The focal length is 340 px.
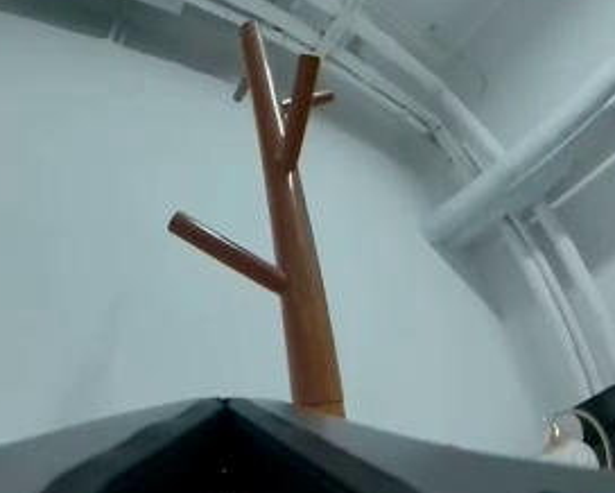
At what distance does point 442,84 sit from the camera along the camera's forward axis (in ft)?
5.729

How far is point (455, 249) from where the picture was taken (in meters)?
1.807

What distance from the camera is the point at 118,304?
58.5cm

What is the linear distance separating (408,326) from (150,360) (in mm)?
859

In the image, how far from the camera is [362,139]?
6.097 ft

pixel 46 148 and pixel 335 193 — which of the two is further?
pixel 335 193

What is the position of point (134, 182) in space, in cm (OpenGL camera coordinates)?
(-42.5, 16.4, -76.5)

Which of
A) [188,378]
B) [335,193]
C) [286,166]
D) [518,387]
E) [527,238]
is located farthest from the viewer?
[527,238]

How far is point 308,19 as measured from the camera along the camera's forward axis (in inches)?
52.43

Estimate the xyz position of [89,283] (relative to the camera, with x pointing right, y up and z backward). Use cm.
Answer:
(-41.3, -7.6, -56.4)

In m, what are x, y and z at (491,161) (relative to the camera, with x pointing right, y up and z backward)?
(0.891, 0.392, -1.599)

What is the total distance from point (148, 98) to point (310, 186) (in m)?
0.648

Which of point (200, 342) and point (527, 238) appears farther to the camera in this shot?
point (527, 238)

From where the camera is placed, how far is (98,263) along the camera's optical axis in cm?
59.8

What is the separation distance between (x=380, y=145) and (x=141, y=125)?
1.442 m

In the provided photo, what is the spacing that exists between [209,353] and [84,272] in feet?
0.992

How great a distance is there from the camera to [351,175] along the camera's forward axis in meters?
1.516

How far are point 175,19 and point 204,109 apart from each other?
744mm

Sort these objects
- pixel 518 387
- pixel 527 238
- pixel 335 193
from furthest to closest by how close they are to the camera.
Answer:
1. pixel 527 238
2. pixel 518 387
3. pixel 335 193

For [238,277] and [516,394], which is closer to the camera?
[238,277]

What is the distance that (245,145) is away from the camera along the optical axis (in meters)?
1.147

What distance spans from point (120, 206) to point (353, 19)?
49.76 inches

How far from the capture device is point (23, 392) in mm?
397
